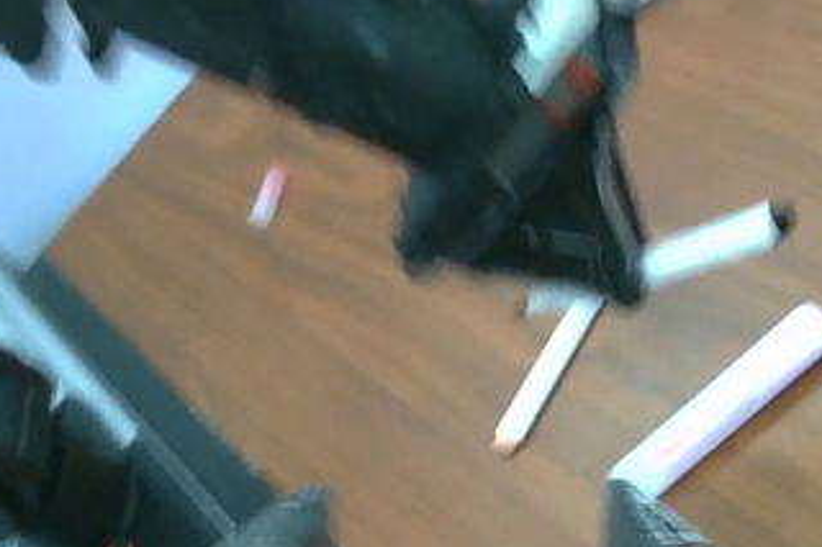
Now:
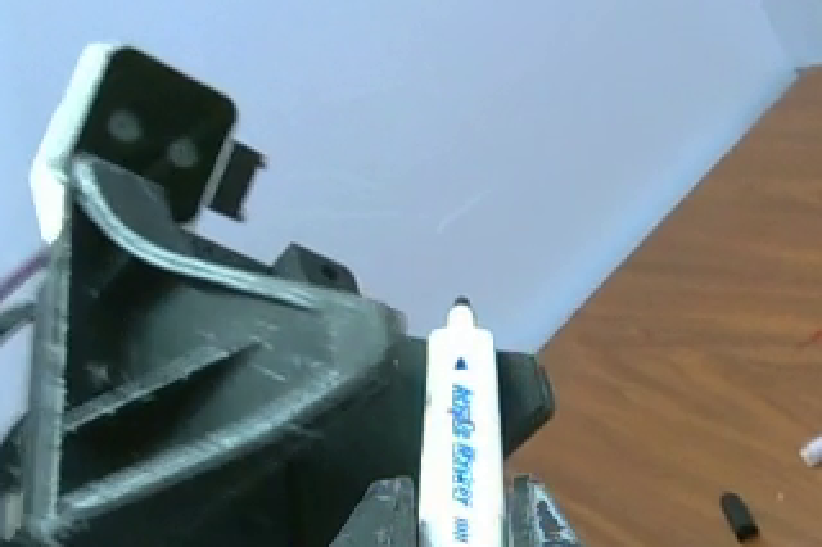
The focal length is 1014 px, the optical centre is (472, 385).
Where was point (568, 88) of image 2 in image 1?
out of view
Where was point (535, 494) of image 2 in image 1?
moved
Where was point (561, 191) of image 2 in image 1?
out of view
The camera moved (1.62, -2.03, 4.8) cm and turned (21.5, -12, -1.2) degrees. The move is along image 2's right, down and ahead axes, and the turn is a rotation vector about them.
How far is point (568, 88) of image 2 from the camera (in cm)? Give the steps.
Match in image 1: out of view, so can't triangulate
Estimated depth ≈ 81.1 cm
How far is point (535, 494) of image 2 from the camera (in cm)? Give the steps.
Match in image 1: it moved, so can't triangulate
Estimated depth ≈ 13.9 cm
